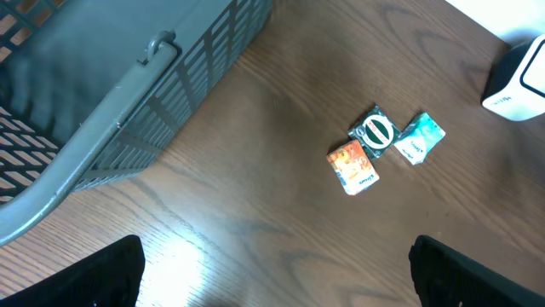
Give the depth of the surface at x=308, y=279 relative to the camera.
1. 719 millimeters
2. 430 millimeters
2. 430 millimeters

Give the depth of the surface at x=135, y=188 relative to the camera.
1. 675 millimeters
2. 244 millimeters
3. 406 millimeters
3. 406 millimeters

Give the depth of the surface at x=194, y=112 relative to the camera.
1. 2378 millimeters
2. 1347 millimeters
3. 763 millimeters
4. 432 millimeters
4. 432 millimeters

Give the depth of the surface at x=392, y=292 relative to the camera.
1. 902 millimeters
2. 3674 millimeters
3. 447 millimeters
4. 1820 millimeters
3. 447 millimeters

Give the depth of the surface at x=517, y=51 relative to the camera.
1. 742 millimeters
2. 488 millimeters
2. 488 millimeters

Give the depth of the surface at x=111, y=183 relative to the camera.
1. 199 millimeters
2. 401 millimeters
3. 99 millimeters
2. 401 millimeters

